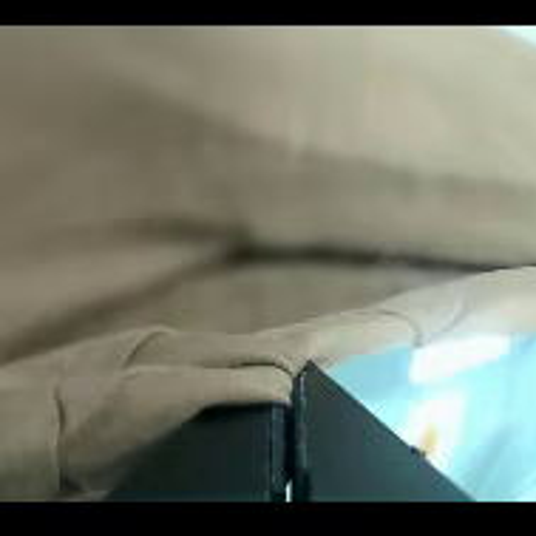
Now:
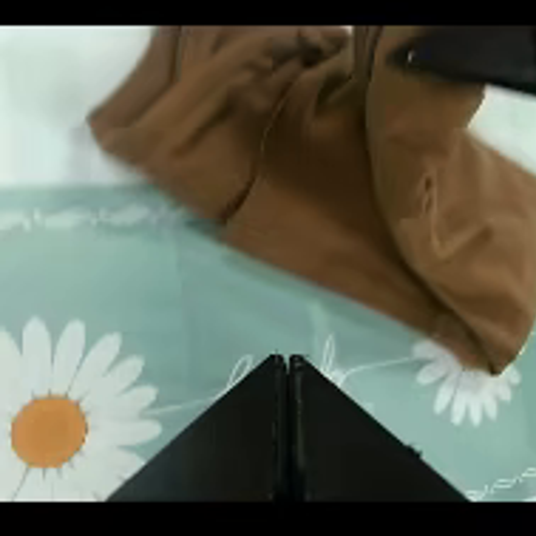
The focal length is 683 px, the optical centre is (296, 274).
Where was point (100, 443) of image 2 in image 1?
out of view
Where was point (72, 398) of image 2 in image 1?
out of view
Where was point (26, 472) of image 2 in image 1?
out of view
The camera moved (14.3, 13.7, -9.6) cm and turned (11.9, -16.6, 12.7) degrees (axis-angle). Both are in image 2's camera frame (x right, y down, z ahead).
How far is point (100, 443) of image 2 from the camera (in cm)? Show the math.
Same point in image 1: out of view, so can't triangulate
Estimated depth ≈ 36.3 cm
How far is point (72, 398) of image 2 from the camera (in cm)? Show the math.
Same point in image 1: out of view, so can't triangulate
Estimated depth ≈ 35.7 cm
